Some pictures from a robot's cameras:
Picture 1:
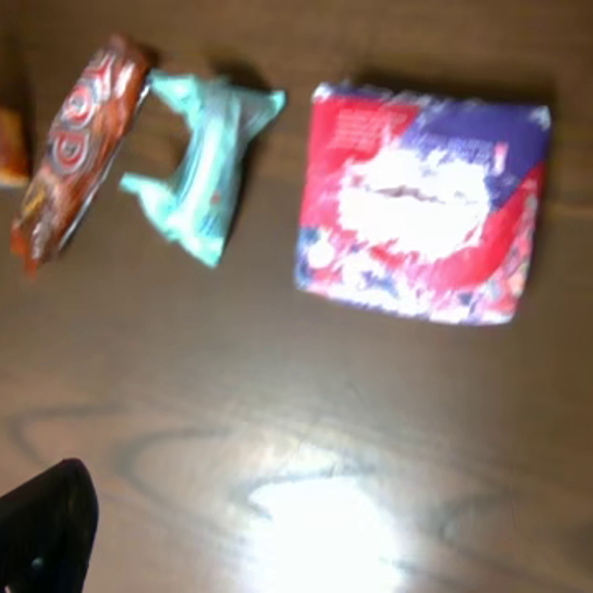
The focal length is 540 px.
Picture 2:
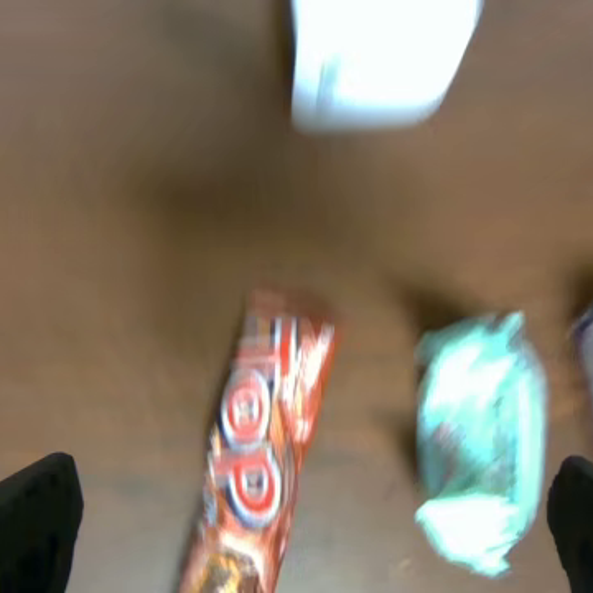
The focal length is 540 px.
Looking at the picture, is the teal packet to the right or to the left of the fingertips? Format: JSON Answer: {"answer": "right"}
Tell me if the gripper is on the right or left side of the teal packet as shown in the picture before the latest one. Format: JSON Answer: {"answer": "right"}
